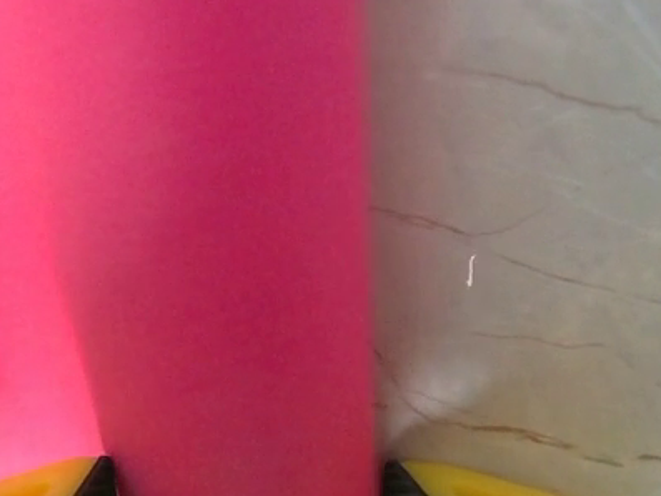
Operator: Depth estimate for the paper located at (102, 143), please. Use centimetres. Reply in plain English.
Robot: The paper located at (102, 143) sits 7.6 centimetres from the camera.
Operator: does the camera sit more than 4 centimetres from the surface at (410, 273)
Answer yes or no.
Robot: Yes
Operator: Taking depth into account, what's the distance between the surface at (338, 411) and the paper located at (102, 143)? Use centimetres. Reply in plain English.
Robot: The 3D distance between the surface at (338, 411) and the paper located at (102, 143) comes to 4.5 centimetres.
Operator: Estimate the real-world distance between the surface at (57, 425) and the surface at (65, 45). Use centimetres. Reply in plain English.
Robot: The straight-line distance between the surface at (57, 425) and the surface at (65, 45) is 6.1 centimetres.
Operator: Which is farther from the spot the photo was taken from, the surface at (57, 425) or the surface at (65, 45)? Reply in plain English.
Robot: Checking the surface at (57, 425) against the surface at (65, 45), the farther from the camera turns out to be the surface at (57, 425).
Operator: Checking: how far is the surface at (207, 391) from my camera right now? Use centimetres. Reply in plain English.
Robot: The estimated depth of the surface at (207, 391) from the camera is 8.4 centimetres.
